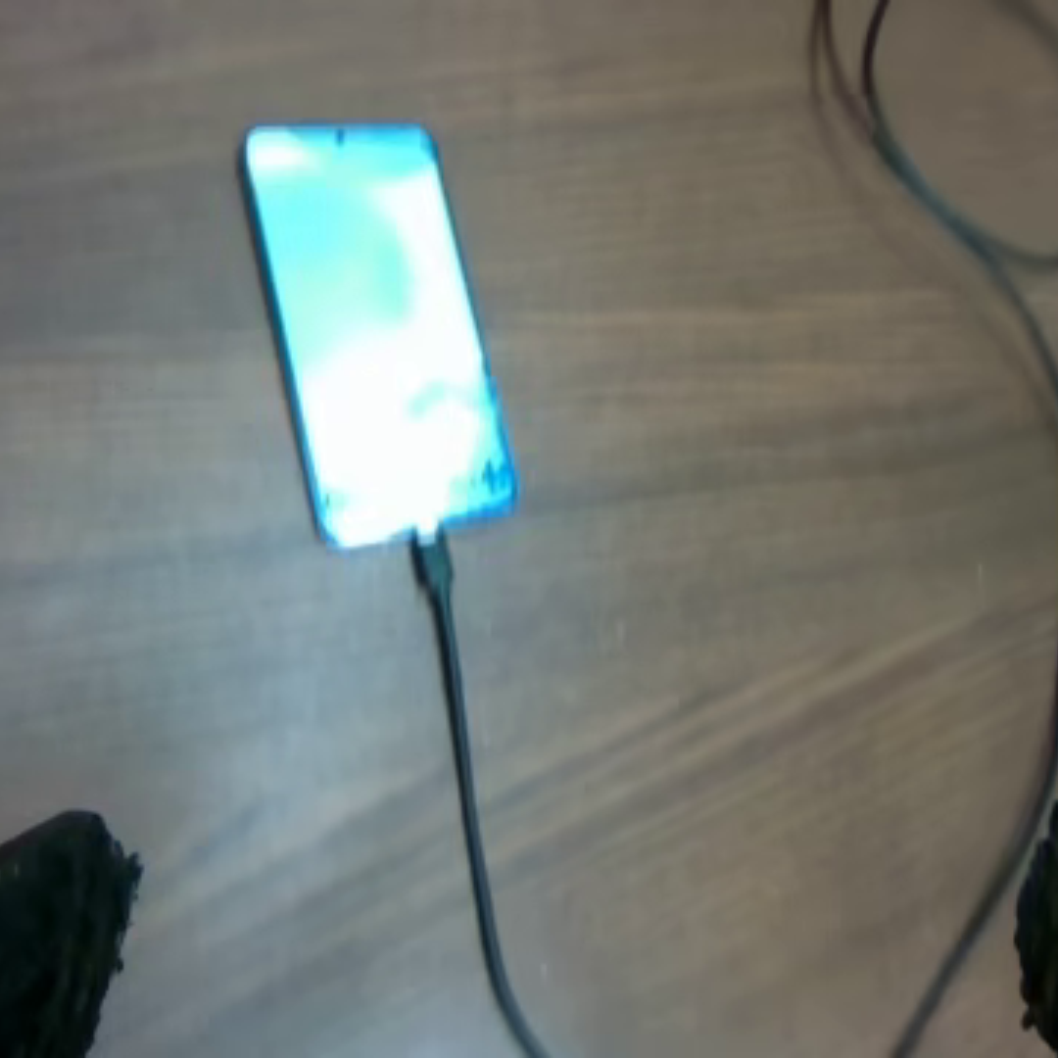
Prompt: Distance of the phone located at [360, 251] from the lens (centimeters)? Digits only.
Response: 36.4

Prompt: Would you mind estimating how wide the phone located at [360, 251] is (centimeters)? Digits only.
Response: 7.5

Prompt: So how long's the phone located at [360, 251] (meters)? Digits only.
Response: 0.163

